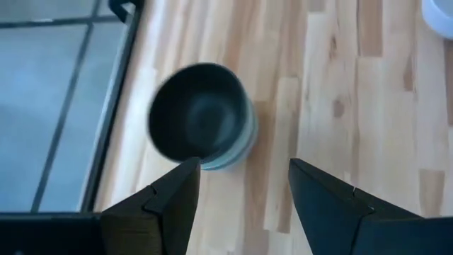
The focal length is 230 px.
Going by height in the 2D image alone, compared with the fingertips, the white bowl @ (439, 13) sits higher.
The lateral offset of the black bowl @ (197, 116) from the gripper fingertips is 6.1 cm left.
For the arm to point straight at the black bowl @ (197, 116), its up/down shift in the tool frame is 5.1 cm down.
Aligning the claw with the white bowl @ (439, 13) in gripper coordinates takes 29.8 cm right and 10.0 cm up.
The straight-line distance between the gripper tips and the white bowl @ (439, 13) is 41.8 cm.
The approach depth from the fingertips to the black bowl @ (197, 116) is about 25.7 cm.
